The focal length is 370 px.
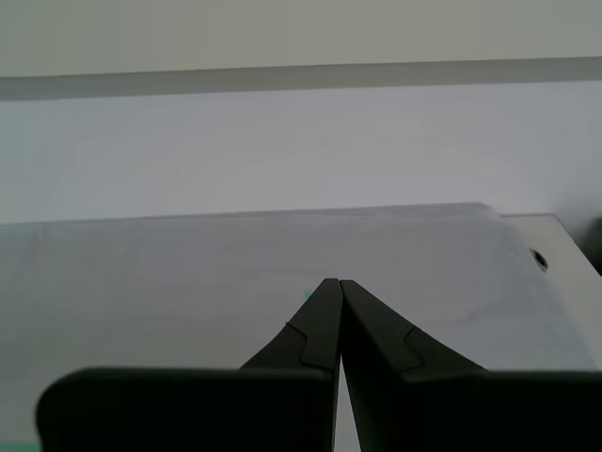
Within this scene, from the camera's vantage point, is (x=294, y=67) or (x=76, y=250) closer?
(x=294, y=67)

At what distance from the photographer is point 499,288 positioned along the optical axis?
1.808ft

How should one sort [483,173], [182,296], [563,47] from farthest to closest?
[483,173] → [182,296] → [563,47]

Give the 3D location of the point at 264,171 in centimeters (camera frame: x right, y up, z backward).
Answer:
(-7.3, 9.4, -61.3)

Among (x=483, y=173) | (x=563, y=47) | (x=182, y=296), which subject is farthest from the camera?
(x=483, y=173)

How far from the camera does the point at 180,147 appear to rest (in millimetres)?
574

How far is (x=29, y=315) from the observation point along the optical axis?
1.753 feet

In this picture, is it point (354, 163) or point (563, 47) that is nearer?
point (563, 47)

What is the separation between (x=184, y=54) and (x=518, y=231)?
2.019 ft

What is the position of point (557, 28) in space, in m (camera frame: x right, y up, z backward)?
(0.291, 0.233, -0.422)

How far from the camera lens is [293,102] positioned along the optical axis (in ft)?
1.730

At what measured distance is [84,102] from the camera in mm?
516

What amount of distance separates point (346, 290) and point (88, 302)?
578 mm

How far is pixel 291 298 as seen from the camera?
54.9 centimetres

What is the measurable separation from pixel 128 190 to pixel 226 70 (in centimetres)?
29.0

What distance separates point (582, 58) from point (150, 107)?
0.607 meters

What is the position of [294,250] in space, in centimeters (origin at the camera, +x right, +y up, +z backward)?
(-2.2, -3.7, -61.8)

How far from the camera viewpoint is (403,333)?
70 millimetres

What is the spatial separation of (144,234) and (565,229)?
819 millimetres

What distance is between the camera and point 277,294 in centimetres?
55.4

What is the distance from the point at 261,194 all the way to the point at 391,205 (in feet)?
0.789

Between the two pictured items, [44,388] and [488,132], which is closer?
[44,388]

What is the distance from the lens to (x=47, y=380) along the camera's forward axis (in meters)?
0.463
